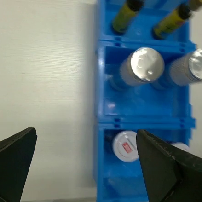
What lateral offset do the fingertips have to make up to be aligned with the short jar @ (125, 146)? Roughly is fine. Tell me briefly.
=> I'd say 7 cm right.
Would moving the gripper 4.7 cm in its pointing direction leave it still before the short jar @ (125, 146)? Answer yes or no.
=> yes
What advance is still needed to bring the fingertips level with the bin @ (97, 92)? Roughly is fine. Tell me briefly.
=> Around 16 cm forward.
